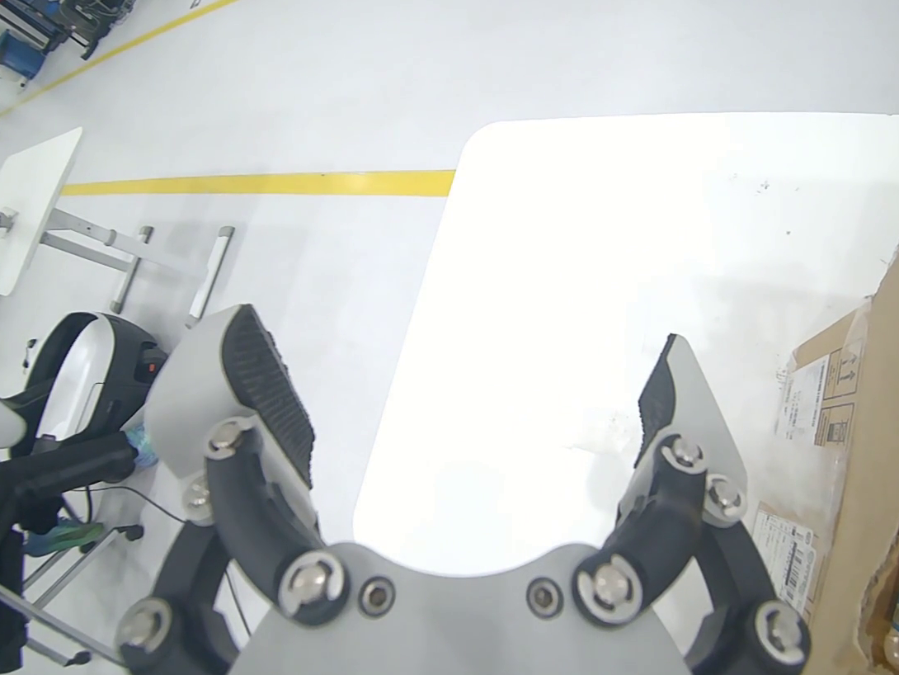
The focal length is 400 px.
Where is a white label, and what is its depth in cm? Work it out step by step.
Pixel: (803, 389)
Endpoints: (794, 439), (808, 364)
Size in the image = √((808 − 794)² + (439 − 364)²) = 76 px
True size ≈ 6.1 cm
Distance from the camera = focal length × true size / size in the image = 400 × 6.1 / 76 = 32.1 cm
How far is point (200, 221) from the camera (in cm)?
186.3
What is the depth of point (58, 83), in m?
3.728
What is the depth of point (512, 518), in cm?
40.7
